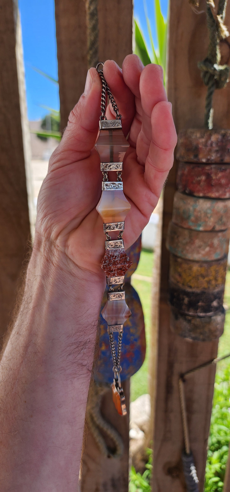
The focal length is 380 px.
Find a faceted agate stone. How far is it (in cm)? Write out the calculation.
Position in the image: (111, 145)
Endpoints: (111, 128), (111, 162)
Span in the image = 162 − 128 = 34 px
Physical span ≈ 2.6 cm
Distance from the camera = focal length × physical span / span in the image = 380 × 2.6 / 34 = 29.1 cm
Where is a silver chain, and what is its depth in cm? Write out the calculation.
Position in the image: (104, 94)
Endpoints: (98, 63), (116, 119)
Span in the image = √((116 − 98)² + (119 − 63)²) = 59 px
Physical span ≈ 4.6 cm
Distance from the camera = focal length × physical span / span in the image = 380 × 4.6 / 59 = 29.6 cm
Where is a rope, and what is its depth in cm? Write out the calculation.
Position in the image: (102, 423)
Endpoints: (93, 383), (113, 457)
Span in the image = √((113 − 93)² + (457 − 383)²) = 77 px
Physical span ≈ 10.1 cm
Distance from the camera = focal length × physical span / span in the image = 380 × 10.1 / 77 = 49.8 cm
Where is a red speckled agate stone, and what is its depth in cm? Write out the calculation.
Position in the image: (115, 262)
Endpoints: (102, 269), (127, 256)
Span in the image = √((127 − 102)² + (269 − 256)²) = 28 px
Physical span ≈ 2.4 cm
Distance from the camera = focal length × physical span / span in the image = 380 × 2.4 / 28 = 32.6 cm
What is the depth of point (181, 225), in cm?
40.4
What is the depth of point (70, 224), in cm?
36.1
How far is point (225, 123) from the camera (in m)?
0.432
